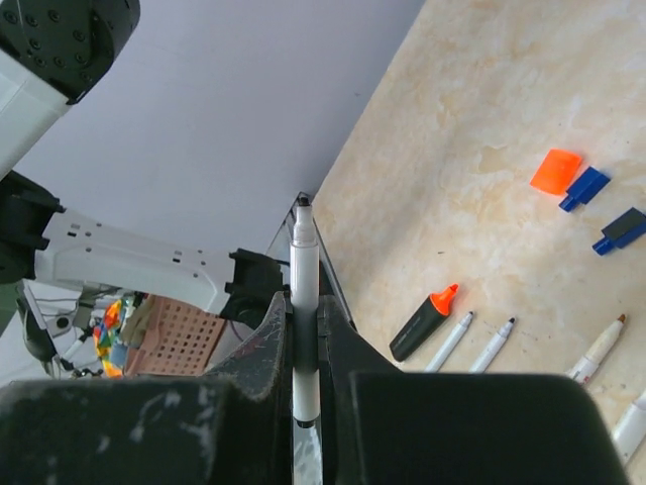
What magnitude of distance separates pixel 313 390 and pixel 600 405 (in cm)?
21.1

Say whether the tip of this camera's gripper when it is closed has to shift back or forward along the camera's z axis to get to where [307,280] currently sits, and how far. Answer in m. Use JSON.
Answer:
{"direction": "back", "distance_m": 0.025}

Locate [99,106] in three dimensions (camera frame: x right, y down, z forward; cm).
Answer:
(-36.0, -22.4, 63.1)

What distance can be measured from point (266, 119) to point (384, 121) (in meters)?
0.23

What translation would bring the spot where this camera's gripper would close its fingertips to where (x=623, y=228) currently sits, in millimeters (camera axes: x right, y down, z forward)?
(190, -31, 93)

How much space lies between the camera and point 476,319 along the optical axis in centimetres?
33.2

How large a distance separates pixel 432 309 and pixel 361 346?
0.28 m

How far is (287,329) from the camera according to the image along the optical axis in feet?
0.34

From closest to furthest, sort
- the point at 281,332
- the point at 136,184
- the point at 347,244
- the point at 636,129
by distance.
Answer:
the point at 281,332, the point at 636,129, the point at 347,244, the point at 136,184

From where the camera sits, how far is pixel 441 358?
13.68 inches

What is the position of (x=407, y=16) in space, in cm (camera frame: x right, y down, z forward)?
(13.9, -37.7, 64.5)

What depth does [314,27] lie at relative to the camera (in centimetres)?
63.1

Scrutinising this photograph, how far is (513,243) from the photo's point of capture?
323 millimetres

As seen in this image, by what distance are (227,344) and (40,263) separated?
550 millimetres

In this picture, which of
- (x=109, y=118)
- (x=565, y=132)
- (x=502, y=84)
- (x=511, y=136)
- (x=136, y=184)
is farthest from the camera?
(x=136, y=184)

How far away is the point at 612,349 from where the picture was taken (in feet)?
0.78

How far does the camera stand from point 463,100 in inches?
17.10

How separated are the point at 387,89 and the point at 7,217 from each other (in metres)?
0.51

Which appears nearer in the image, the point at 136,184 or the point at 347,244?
the point at 347,244

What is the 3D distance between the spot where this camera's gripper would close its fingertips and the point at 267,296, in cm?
33.4

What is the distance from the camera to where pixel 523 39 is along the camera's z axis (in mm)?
383

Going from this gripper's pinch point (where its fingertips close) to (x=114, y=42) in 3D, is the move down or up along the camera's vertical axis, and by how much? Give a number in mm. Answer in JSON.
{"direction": "up", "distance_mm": 143}

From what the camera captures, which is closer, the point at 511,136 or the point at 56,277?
the point at 511,136

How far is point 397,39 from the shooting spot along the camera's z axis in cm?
66.4

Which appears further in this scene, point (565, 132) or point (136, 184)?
point (136, 184)

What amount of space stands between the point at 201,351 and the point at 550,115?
870 mm

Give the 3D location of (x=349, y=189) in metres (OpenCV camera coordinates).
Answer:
(0.041, -0.087, 0.612)
